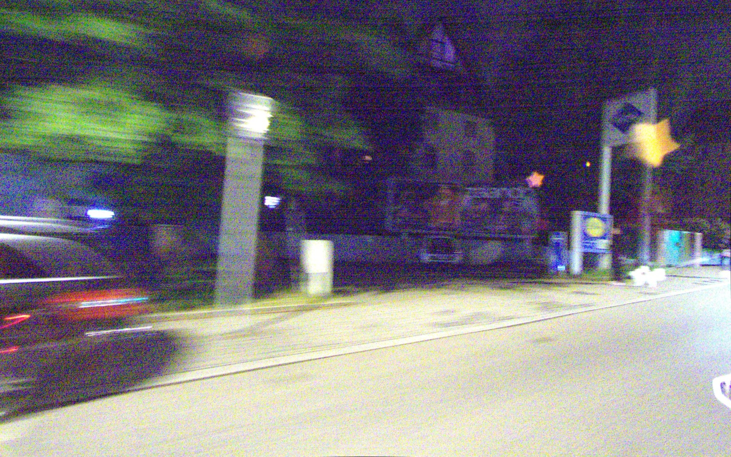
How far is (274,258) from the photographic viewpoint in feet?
60.6

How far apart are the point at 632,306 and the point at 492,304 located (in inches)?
120

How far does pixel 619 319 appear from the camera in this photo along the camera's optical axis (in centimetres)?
656

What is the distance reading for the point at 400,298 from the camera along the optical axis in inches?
315

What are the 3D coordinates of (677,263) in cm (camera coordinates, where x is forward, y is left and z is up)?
(1674, -1381, -138)

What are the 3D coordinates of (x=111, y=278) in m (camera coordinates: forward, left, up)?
(3.16, 2.16, -0.39)

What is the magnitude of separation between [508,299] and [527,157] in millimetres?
9698

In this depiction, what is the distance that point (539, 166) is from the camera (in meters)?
16.3

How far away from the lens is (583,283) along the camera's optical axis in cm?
1056

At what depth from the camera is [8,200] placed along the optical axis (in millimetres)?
15167

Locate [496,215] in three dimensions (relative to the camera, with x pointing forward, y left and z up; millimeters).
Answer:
(19673, -6727, 785)

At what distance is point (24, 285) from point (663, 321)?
28.5 ft

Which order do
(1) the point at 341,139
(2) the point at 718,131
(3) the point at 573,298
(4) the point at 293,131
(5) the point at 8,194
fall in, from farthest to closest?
(2) the point at 718,131, (5) the point at 8,194, (3) the point at 573,298, (1) the point at 341,139, (4) the point at 293,131

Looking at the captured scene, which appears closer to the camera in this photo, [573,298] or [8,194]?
[573,298]

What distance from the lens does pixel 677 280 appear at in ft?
38.2

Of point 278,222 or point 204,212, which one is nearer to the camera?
point 204,212

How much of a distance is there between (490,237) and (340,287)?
14128 millimetres

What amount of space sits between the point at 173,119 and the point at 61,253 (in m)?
2.73

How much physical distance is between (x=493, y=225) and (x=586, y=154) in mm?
5644

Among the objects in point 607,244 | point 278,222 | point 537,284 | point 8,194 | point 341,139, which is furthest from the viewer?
point 278,222

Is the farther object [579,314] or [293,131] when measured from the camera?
[579,314]

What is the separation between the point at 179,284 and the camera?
6.86 m

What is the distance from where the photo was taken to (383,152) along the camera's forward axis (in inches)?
899
